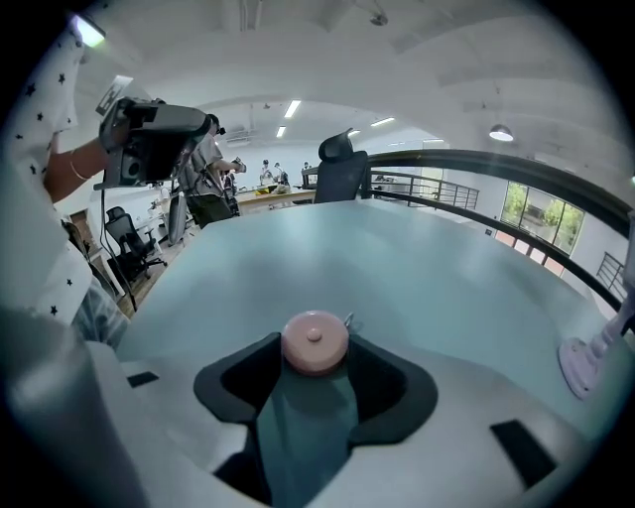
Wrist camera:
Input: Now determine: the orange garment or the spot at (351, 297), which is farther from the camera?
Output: no orange garment in this image
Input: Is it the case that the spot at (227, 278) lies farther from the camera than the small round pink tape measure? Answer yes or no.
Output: yes
